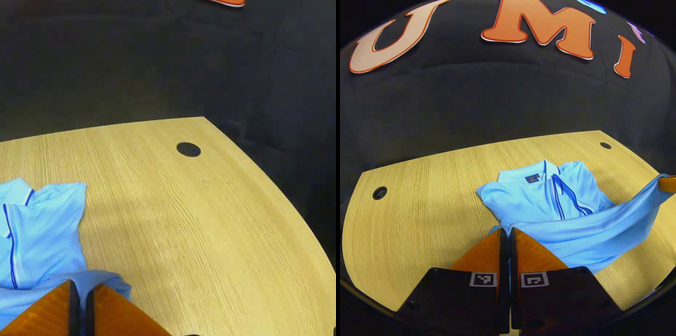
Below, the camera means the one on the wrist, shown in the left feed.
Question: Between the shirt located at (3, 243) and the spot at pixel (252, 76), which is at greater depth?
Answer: The spot at pixel (252, 76).

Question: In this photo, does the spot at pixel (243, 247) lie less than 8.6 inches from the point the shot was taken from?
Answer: Nope.

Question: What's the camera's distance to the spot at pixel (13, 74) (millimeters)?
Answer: 321 millimeters.

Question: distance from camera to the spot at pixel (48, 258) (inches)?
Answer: 9.0 inches.

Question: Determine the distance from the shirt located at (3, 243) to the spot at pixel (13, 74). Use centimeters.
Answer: 33.1 centimeters.

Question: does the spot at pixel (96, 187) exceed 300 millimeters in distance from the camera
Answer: Yep.

